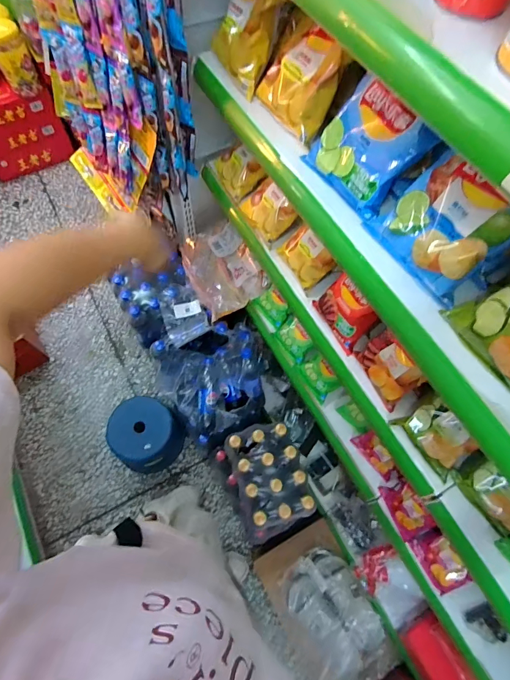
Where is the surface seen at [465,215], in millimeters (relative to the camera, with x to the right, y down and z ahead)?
(258, -153, 462)

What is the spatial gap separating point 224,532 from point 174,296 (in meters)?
0.86

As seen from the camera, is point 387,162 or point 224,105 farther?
point 224,105

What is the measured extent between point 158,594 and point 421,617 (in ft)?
3.86

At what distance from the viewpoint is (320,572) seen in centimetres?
116.1

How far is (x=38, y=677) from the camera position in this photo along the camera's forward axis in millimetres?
154

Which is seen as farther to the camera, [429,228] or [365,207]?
[365,207]

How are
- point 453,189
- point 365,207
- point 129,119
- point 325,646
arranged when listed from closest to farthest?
point 453,189, point 365,207, point 129,119, point 325,646

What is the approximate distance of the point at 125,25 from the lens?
60.9 centimetres

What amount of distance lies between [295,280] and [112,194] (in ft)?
1.93

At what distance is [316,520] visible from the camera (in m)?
1.24

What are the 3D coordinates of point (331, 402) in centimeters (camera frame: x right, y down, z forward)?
(20.9, 17.1, 102.2)

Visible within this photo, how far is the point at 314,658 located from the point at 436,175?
1260mm

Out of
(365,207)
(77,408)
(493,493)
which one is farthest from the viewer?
(77,408)

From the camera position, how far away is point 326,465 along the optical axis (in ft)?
4.12

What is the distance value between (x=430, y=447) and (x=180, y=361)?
2.604 feet

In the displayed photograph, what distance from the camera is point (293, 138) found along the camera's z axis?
2.040ft

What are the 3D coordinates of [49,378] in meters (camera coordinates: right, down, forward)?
(-0.841, 0.156, 1.495)

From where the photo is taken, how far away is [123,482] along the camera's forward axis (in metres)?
1.36

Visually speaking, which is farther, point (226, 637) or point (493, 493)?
point (493, 493)

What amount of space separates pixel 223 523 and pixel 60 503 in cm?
59.5

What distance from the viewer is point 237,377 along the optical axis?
1170 millimetres

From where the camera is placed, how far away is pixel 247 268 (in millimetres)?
1116
